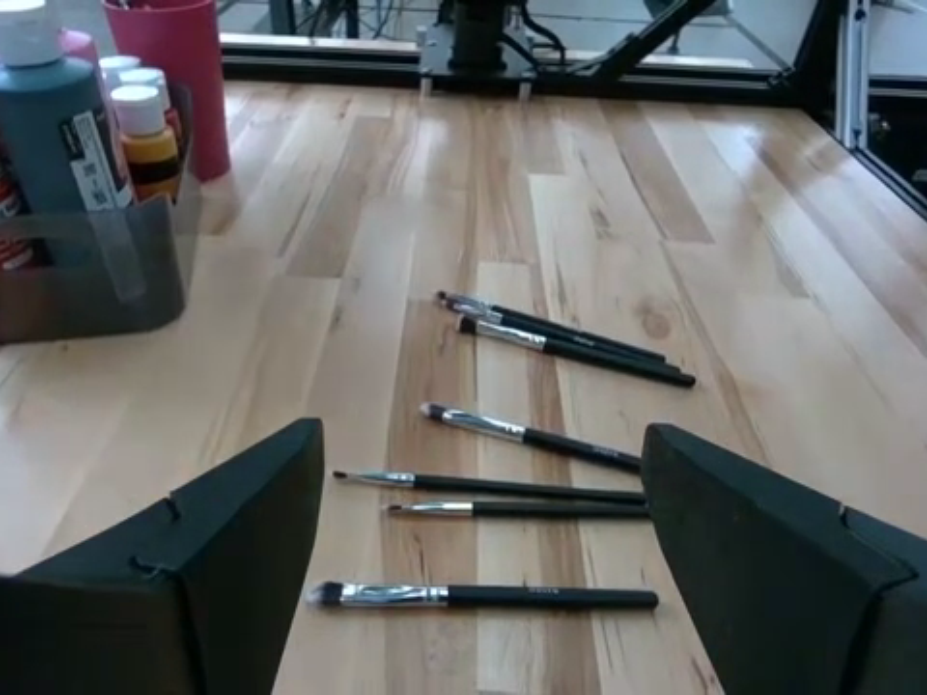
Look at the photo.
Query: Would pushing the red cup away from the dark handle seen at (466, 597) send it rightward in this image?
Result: no
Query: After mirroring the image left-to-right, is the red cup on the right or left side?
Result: right
